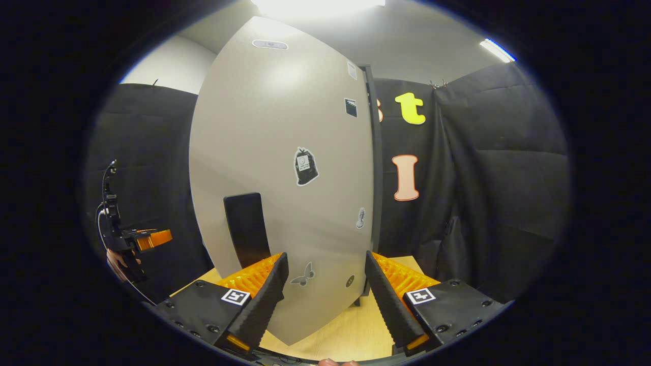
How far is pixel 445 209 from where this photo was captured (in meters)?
0.74

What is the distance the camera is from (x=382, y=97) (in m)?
0.81

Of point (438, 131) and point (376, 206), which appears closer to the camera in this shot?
point (376, 206)

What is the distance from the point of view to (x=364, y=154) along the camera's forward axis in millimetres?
308

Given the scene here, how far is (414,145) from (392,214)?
466 mm

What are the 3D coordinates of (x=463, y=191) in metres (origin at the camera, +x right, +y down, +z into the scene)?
(0.708, 0.026, 0.628)

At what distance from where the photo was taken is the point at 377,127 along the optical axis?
0.32 meters

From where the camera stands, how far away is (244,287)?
0.08 m

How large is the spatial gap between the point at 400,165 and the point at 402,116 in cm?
34.1

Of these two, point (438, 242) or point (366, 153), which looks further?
point (438, 242)

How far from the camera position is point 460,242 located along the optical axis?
0.61 meters

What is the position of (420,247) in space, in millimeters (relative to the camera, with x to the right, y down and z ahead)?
(580, 427, 825)

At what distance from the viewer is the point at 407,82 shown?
77.6 centimetres

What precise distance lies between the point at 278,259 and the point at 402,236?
0.93 metres

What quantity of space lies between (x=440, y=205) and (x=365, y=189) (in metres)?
0.73

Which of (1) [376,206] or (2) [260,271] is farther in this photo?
(1) [376,206]

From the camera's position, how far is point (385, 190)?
0.85 metres

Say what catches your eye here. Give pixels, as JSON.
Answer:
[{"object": "black handle", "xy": [246, 229]}]
